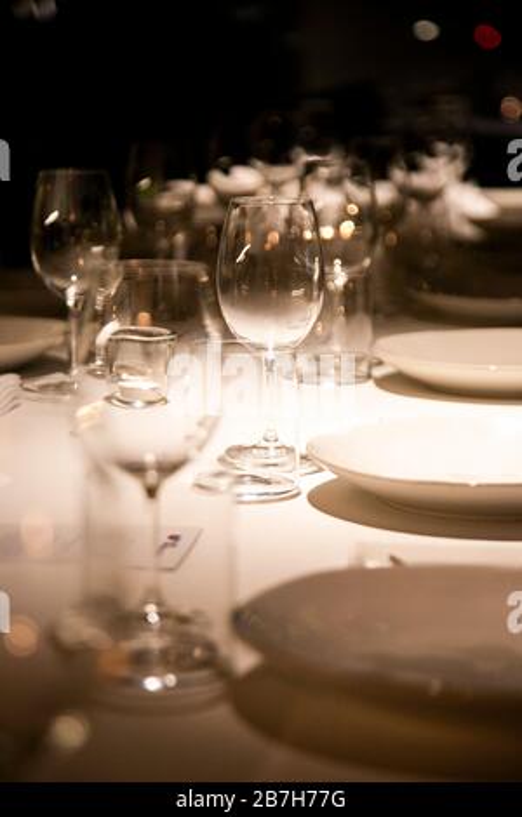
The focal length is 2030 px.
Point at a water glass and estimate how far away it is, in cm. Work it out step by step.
Location: (140, 365)
Opposite edges: (133, 407), (147, 327)
Size in the image = sqrt((147 - 133)**2 + (407 - 327)**2) = 81 px
True size ~ 5.4 cm
Distance from the camera = focal length * true size / size in the image = 2030 * 5.4 / 81 = 135.3 cm
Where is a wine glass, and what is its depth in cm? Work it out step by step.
Location: (270, 298)
Opposite edges: (263, 468), (274, 197)
Size in the image = sqrt((274 - 263)**2 + (468 - 197)**2) = 271 px
True size ~ 19.9 cm
Distance from the camera = focal length * true size / size in the image = 2030 * 19.9 / 271 = 149.1 cm
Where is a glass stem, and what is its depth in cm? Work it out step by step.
Location: (153, 551)
Opposite edges: (153, 489), (155, 605)
Size in the image = sqrt((155 - 153)**2 + (605 - 489)**2) = 116 px
True size ~ 6.7 cm
Distance from the camera = focal length * true size / size in the image = 2030 * 6.7 / 116 = 117.2 cm
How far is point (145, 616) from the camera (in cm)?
116.0
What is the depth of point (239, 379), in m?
1.82
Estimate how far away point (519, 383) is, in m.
1.75
